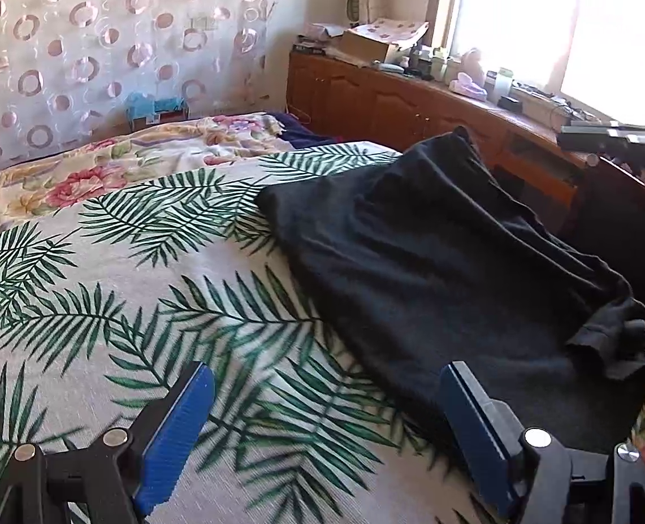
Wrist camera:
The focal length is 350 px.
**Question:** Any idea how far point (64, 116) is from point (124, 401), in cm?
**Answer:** approx 192.4 centimeters

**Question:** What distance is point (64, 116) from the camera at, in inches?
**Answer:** It's about 53.0 inches away.

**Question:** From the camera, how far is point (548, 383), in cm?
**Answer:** Its depth is about 18.0 centimeters.

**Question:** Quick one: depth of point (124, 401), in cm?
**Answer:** 15.6 centimeters, roughly.

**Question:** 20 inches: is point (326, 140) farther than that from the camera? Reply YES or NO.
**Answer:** YES

